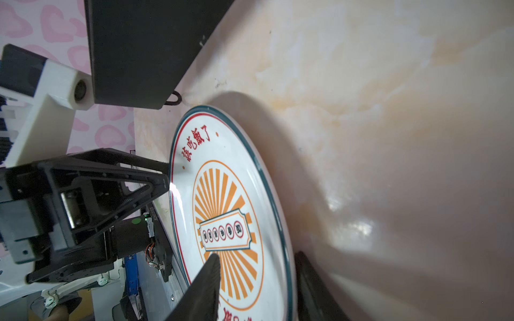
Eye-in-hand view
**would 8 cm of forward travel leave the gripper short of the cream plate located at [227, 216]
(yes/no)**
no

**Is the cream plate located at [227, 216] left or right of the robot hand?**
Easy: left.

